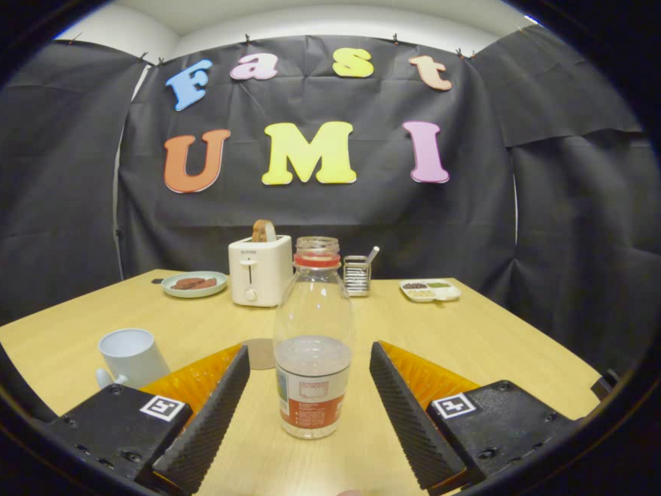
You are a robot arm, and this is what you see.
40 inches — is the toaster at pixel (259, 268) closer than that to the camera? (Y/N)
Y
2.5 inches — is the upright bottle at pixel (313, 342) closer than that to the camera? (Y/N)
N
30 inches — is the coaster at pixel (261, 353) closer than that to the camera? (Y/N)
Y
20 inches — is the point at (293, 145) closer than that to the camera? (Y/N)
N
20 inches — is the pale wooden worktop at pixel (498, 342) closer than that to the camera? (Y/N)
Y
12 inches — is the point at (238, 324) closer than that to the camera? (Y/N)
N
